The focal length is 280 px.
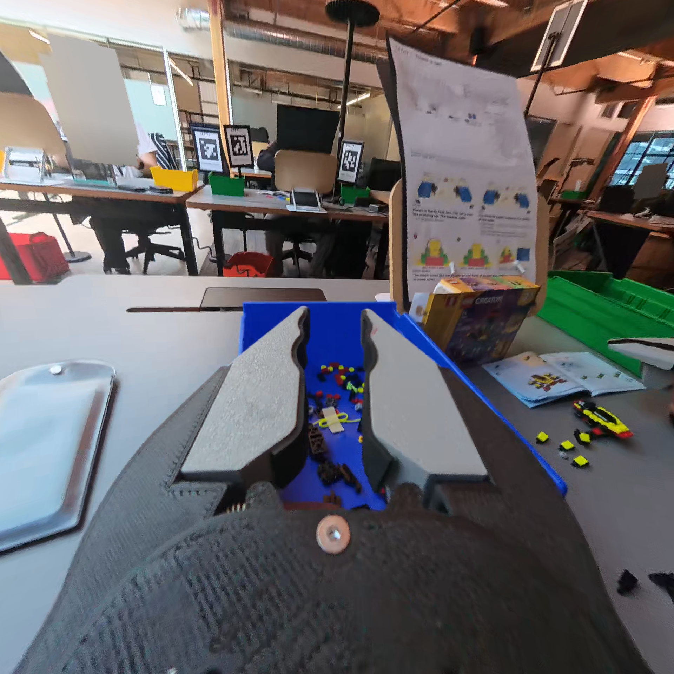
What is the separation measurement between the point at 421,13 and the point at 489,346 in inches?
290.05

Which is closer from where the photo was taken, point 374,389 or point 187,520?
point 187,520

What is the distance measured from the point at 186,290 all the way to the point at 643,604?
2.413 ft

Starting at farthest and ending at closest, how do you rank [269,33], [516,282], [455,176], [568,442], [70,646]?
[269,33] → [455,176] → [516,282] → [568,442] → [70,646]

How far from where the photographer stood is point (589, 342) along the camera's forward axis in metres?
0.577

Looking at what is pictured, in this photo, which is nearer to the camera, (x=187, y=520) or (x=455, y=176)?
(x=187, y=520)

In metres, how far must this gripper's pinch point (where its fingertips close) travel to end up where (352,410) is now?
0.232

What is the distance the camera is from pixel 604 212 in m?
3.130

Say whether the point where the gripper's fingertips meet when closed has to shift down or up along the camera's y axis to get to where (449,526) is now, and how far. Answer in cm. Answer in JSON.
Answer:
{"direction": "down", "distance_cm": 4.9}

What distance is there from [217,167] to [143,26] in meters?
4.339

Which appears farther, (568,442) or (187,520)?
(568,442)

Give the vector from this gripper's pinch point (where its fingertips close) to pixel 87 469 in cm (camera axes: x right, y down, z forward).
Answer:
(-22.6, 13.5, 10.4)

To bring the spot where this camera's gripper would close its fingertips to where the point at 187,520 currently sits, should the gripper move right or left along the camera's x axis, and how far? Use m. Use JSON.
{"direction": "left", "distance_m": 0.029}

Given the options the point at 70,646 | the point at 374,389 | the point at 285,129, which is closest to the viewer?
the point at 70,646

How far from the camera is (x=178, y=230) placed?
3.072 metres

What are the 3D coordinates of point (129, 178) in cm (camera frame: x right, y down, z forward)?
(-117.8, -90.1, 160.7)

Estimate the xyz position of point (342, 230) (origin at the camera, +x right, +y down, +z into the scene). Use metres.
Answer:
(0.038, -0.695, 1.844)

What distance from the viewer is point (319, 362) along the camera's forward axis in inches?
16.61

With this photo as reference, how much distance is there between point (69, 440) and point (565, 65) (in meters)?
6.499

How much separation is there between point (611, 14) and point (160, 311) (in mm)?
6134

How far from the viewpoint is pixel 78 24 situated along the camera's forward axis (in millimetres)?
4027

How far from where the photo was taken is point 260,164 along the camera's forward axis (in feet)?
5.751

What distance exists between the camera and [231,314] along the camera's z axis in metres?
0.536

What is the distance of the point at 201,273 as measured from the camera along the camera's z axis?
2538 mm

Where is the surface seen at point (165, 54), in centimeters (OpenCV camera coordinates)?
(-287.7, -475.4, 475.4)

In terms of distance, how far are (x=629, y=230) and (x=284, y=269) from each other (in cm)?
336.7

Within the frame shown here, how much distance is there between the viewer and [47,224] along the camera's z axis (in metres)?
2.990
